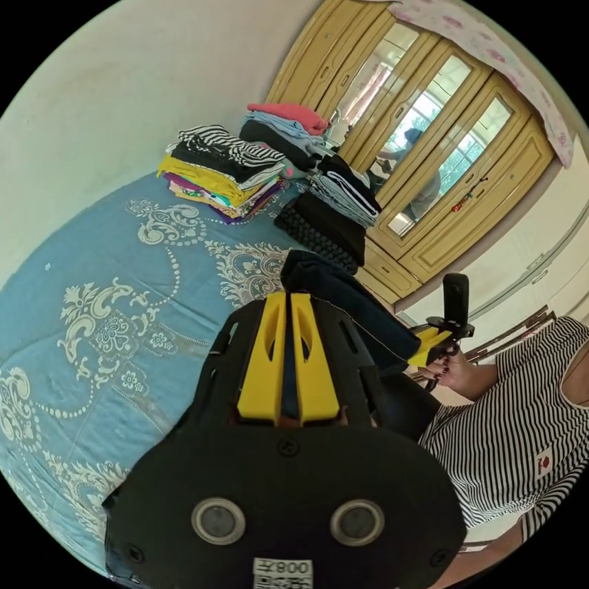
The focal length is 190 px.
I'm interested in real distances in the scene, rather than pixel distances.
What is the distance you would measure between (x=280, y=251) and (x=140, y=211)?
0.737 m

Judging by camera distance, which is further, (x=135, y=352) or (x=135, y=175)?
(x=135, y=175)

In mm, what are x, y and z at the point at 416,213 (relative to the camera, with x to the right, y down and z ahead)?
(1255, -844, 1682)

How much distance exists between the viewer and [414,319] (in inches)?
93.41

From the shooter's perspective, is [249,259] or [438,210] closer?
[249,259]

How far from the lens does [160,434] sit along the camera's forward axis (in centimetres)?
36.8

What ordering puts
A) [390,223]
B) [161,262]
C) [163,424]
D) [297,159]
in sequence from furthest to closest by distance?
[390,223]
[297,159]
[161,262]
[163,424]

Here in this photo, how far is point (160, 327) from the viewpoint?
52.9 centimetres

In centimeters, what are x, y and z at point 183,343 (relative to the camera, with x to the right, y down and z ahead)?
(-35.1, 15.2, 54.2)

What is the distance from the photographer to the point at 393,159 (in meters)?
1.413

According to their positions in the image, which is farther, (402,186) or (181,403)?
(402,186)

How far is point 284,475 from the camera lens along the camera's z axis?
3.9 cm

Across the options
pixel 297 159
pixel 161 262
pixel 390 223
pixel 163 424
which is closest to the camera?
pixel 163 424

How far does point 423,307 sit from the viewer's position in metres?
2.172

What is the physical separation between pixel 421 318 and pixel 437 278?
0.629m

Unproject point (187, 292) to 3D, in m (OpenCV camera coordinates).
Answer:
(-0.386, -0.011, 0.636)

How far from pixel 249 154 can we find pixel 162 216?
1.622ft

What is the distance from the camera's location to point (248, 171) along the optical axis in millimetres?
711

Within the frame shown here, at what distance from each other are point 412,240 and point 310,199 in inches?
55.39

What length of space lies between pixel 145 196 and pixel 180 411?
3.325ft

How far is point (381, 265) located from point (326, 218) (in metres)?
1.451

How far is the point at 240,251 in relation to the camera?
0.845 meters

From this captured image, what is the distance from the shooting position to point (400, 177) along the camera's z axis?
4.710 feet
